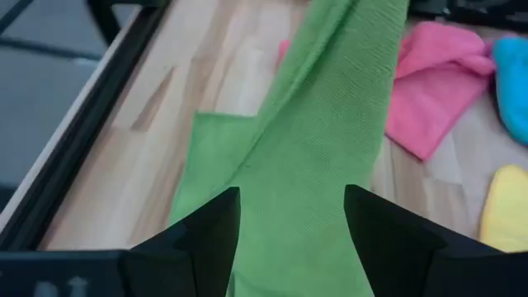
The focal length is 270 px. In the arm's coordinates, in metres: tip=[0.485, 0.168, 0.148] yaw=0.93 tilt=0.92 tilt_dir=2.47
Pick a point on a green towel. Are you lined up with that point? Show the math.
Green towel: at (290, 153)
Going straight down, the gripper lands at: (271, 264)
Offset right in the picture ≈ 0.019 m
Offset up in the picture ≈ 0.100 m
Picture right, in the arm's axes = (cos(yaw), sin(yaw)) = (cos(0.93), sin(0.93)) = (0.598, 0.802)
Picture up, in the arm's axes = (-sin(yaw), cos(yaw)) = (-0.802, 0.598)
Move = offset right × picture right + offset up × picture up = 0.019 × (0.598, 0.802) + 0.100 × (-0.802, 0.598) = (-0.069, 0.075) m
Goal = tip + move = (0.485, 0.168) + (-0.069, 0.075) = (0.416, 0.243) m
Length of the move = √((-0.069)² + 0.075²) = 0.102 m
Lined up (within 0.02 m)? 0.102 ≥ 0.02, so no
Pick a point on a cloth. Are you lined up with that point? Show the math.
Cloth: at (446, 66)
Going straight down, the gripper lands at: (271, 264)
Offset right in the picture ≈ 0.241 m
Offset up in the picture ≈ 0.249 m
Picture right, in the arm's axes = (cos(yaw), sin(yaw)) = (cos(0.93), sin(0.93)) = (0.598, 0.802)
Picture up, in the arm's axes = (-sin(yaw), cos(yaw)) = (-0.802, 0.598)
Move = offset right × picture right + offset up × picture up = 0.241 × (0.598, 0.802) + 0.249 × (-0.802, 0.598) = (-0.056, 0.342) m
Goal = tip + move = (0.485, 0.168) + (-0.056, 0.342) = (0.429, 0.510) m
Length of the move = √((-0.056)² + 0.342²) = 0.347 m
Lined up (within 0.02 m)? 0.347 ≥ 0.02, so no
